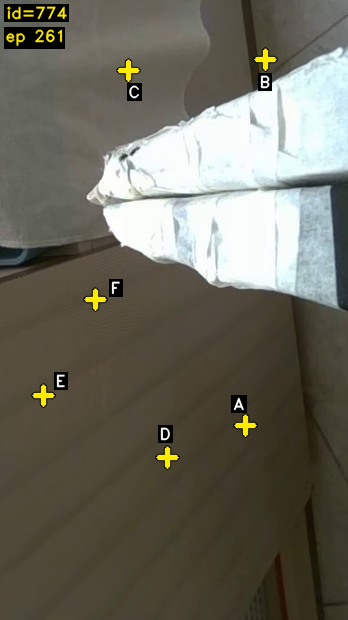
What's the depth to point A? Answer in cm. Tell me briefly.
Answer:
The depth is 58.6 cm.
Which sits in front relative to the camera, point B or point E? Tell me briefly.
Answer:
That's point E.
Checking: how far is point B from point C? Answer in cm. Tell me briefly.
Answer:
It comes to 31.9 cm.
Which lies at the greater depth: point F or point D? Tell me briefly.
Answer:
Point D is the farther one.
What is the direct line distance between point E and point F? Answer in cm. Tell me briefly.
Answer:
Straight line: 7.4 cm.
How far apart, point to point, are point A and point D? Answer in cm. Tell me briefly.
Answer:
~15.6 cm
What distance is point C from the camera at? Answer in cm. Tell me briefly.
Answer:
40.6 cm from the camera.
